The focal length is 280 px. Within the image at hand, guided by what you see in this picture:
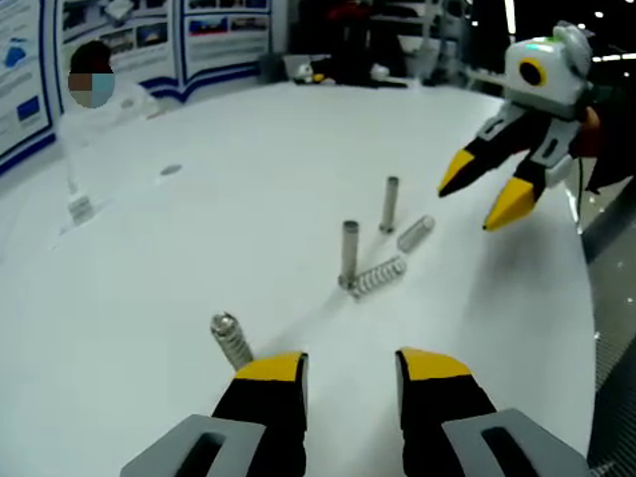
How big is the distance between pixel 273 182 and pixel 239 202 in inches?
2.41

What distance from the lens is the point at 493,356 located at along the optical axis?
0.162 metres

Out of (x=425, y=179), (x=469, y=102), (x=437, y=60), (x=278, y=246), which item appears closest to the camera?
(x=278, y=246)

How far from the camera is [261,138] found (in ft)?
1.733

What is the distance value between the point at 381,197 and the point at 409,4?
3814 millimetres

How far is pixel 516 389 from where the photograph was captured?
13.7 centimetres

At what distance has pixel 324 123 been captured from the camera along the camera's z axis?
1.968 feet

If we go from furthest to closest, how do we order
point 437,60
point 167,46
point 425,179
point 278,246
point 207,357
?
1. point 437,60
2. point 167,46
3. point 425,179
4. point 278,246
5. point 207,357

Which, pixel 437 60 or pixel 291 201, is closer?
pixel 291 201

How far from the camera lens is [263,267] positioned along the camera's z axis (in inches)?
9.69

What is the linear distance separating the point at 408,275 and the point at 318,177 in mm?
205

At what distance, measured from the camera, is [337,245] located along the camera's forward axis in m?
0.268

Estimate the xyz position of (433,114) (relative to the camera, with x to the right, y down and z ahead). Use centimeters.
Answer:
(32.9, -35.7, 71.1)

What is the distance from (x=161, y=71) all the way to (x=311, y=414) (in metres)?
2.292

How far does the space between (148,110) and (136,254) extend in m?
1.140

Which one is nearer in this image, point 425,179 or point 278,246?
point 278,246

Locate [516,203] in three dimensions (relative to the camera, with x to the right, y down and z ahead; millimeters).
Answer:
(144, -23, 168)

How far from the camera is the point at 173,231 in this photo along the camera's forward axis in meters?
0.290

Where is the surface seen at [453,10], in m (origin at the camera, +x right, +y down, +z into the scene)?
(1.486, -2.596, 2.158)

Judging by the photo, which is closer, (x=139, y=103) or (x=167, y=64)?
(x=139, y=103)

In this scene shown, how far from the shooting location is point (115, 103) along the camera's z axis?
92.2 cm

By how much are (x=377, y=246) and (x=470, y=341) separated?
12.5cm

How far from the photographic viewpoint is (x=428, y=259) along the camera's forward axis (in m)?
0.247
